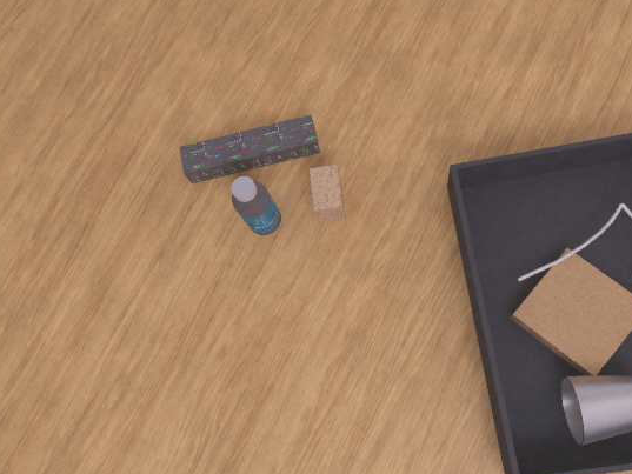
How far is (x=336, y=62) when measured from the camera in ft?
3.215

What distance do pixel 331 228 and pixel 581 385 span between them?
1.268 ft

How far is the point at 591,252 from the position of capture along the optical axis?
0.834 metres

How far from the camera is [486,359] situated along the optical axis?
76.8 cm

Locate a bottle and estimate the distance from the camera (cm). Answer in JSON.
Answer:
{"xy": [255, 206], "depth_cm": 82.3}

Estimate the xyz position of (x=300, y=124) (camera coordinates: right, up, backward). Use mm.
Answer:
(-21, 161, -913)

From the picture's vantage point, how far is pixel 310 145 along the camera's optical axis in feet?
2.982

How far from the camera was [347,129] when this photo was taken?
94.3cm

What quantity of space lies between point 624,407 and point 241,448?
475mm

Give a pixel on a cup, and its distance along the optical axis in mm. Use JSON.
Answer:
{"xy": [607, 406], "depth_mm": 702}

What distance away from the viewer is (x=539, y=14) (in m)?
0.954

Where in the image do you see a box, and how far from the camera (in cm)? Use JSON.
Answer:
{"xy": [250, 149], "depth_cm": 91.2}

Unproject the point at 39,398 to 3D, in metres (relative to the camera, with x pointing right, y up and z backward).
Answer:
(-0.391, -0.229, -0.889)

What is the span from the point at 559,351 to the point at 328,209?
1.143 ft

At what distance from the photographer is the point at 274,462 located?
32.08 inches

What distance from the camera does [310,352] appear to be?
85.2cm
